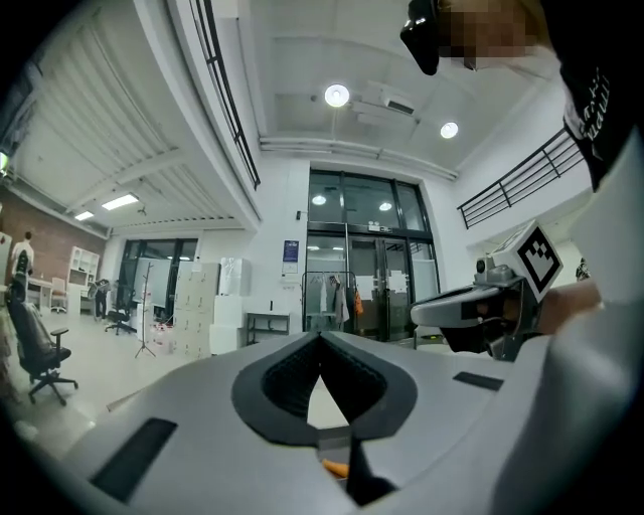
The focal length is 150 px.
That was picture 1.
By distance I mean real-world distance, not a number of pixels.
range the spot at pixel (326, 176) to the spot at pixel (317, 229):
175 cm.
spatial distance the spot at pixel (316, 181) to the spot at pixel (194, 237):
340 cm.
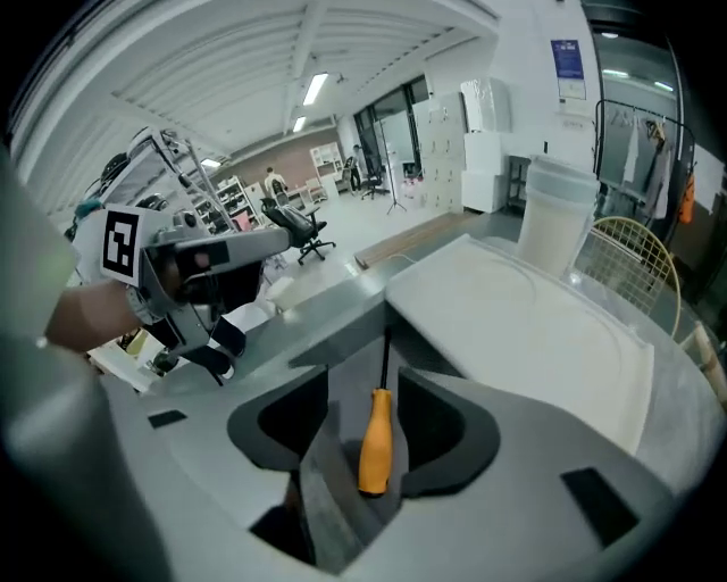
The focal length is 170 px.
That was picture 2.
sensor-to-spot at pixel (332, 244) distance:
289 cm.
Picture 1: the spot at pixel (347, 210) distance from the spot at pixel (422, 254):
232 cm.
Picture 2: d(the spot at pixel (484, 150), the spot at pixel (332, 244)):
257 cm.
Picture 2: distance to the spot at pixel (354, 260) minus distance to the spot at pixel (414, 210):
-72 cm.
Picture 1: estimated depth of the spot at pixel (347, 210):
370 cm.
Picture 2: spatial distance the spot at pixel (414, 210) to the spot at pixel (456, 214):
93 cm.
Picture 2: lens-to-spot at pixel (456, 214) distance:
234 cm.
